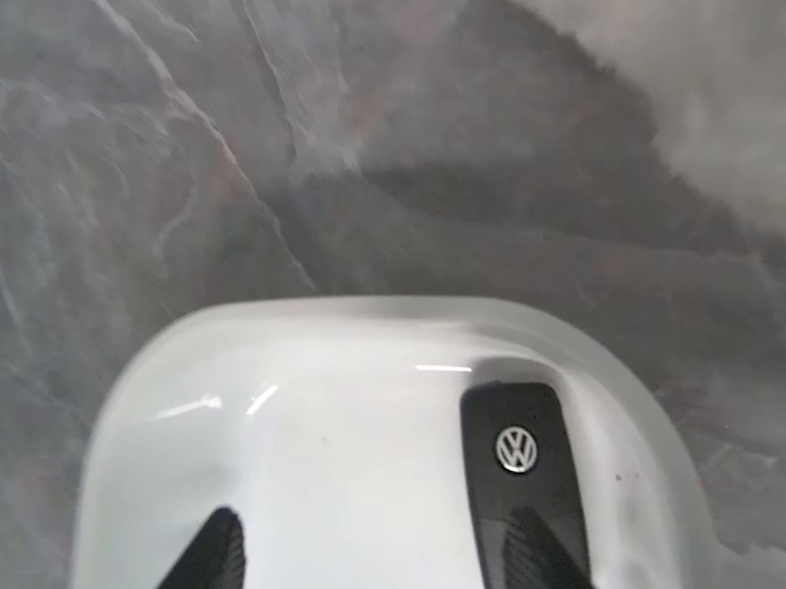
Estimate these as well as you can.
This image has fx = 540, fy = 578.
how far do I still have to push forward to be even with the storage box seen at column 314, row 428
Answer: 7.9cm
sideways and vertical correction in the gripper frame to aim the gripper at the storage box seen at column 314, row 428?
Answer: left by 1.4cm, then down by 5.5cm
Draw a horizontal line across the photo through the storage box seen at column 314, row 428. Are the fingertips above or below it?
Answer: below
